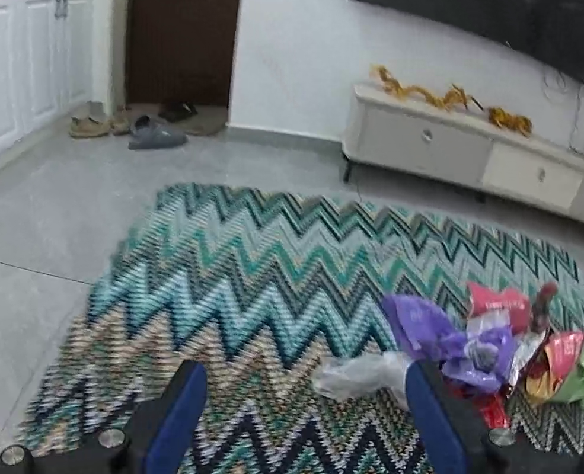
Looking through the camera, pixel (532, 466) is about 5 cm away.
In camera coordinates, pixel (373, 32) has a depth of 146 cm.
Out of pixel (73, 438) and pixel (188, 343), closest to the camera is pixel (73, 438).
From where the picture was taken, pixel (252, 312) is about 28 cm away.
